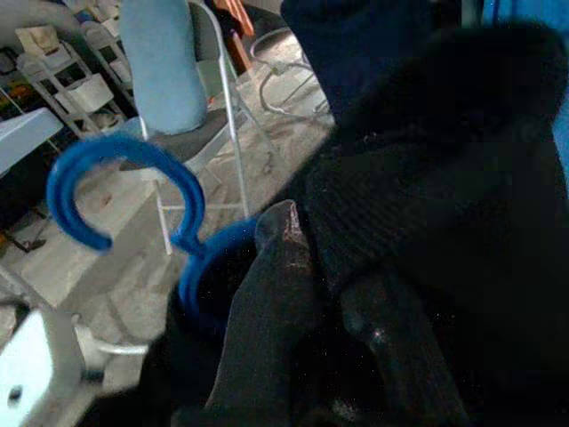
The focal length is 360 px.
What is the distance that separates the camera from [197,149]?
1.022m

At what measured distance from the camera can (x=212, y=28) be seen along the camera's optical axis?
102.0 centimetres

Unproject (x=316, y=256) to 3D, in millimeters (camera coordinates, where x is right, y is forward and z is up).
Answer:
(6, 66, -8)

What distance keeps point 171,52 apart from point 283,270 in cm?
111.9

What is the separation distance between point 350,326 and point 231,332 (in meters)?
0.019

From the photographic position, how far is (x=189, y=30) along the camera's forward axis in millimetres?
1017

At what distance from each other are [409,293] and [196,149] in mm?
1017

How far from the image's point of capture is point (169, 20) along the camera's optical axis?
39.14 inches

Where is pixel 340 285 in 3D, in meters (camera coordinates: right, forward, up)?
(0.010, 0.062, -0.013)

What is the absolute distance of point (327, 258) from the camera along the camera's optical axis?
0.209ft

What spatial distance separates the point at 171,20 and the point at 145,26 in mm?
103

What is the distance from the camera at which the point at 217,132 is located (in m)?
1.067

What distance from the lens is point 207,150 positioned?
1.017 m

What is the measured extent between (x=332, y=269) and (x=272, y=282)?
0.035 feet

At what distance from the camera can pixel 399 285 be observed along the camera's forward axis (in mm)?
59

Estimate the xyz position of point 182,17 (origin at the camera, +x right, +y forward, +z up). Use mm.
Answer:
(-280, 994, 533)

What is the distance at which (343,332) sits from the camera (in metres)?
0.059
